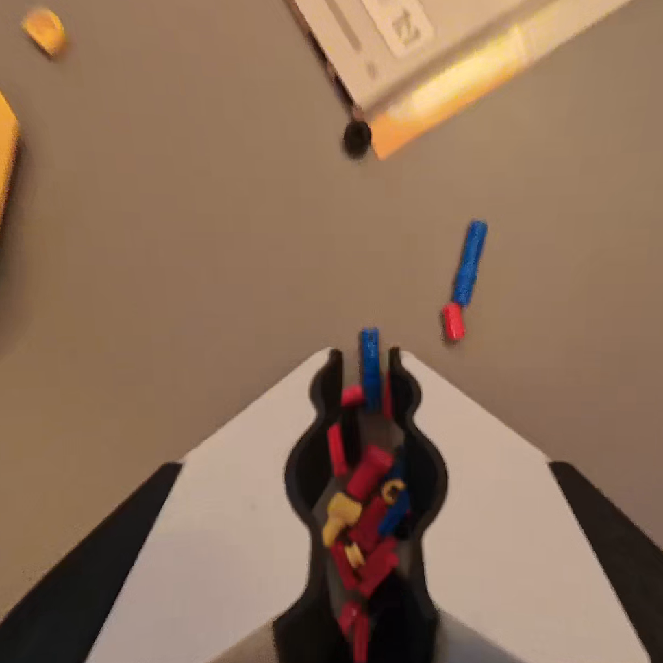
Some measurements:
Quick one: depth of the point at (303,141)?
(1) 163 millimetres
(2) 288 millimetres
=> 1
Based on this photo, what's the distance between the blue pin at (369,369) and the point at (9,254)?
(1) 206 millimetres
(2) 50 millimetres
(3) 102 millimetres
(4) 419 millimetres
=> 3
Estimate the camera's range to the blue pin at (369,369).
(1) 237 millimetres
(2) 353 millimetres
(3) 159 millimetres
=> 3
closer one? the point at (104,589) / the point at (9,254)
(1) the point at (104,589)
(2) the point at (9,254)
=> 1
